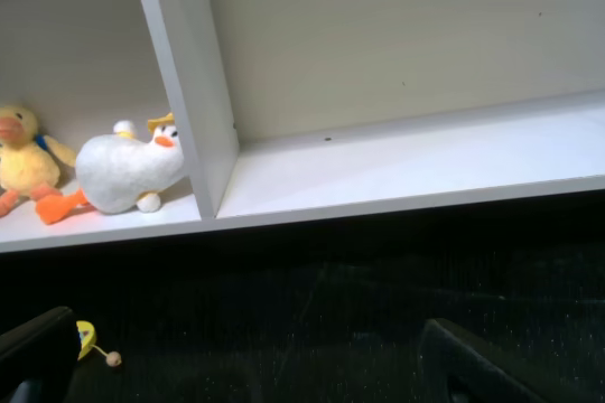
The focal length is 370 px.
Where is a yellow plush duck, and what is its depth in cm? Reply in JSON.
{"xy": [15, 157], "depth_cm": 42.3}
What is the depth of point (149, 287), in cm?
39.9
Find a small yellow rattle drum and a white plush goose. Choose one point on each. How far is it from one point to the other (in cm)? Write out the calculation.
Small yellow rattle drum: at (90, 339), depth ≈ 33.5 cm
White plush goose: at (127, 168), depth ≈ 33.7 cm
Difference in the image plane ≈ 16.1 cm
Depth difference = 33.7 − 33.5 = 0.2 cm
Total distance = √(difference in the image plane² + depth difference²) = √(16.1² + 0.2²) = 16.1 cm
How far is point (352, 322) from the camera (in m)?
0.305
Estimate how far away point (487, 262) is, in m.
0.335
